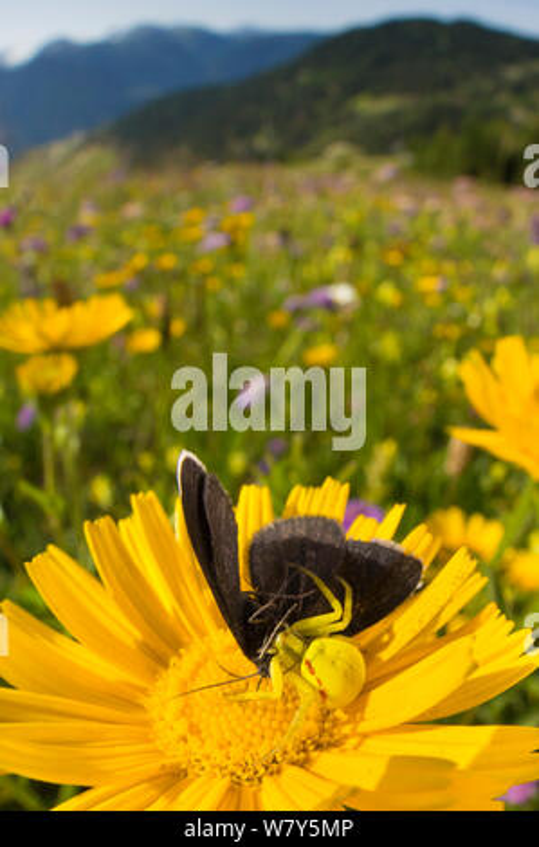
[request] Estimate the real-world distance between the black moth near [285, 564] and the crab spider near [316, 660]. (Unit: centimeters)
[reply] About 0.9 cm.
